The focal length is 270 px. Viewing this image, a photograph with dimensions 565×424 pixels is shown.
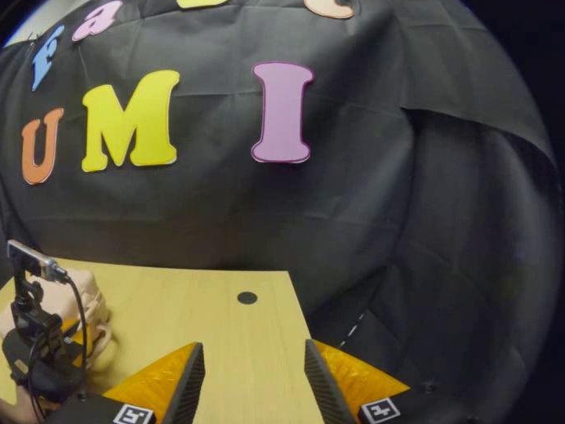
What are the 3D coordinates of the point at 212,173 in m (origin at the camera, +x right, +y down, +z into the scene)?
(-0.202, -0.136, 0.778)

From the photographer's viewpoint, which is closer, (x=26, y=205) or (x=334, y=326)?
(x=26, y=205)

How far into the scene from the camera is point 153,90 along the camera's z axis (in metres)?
0.678

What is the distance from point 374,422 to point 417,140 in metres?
1.001

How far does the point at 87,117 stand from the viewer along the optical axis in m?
0.660

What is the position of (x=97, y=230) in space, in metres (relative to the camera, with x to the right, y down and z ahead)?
(-0.630, 0.045, 0.765)

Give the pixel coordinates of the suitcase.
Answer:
[91, 308]

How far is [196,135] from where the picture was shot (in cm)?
74.2

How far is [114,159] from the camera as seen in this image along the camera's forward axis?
2.358 ft

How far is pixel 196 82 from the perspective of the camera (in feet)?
2.270

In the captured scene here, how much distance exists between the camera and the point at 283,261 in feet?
2.961

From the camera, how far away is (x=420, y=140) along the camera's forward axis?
854 mm

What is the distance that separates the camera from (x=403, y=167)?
2.877 feet

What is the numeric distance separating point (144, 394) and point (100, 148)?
0.876 meters

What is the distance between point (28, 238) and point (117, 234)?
1.482 feet

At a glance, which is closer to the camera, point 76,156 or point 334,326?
point 76,156

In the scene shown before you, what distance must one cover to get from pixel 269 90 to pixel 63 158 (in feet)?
2.282
